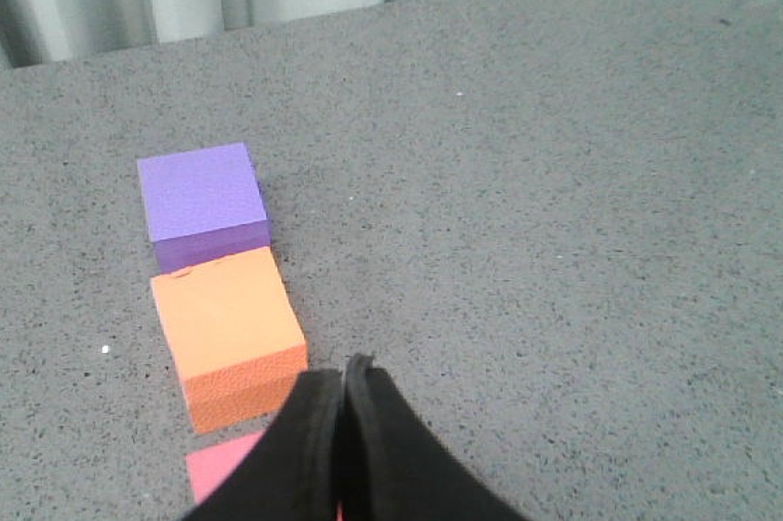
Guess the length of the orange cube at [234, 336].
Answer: I'd say 8.0 cm.
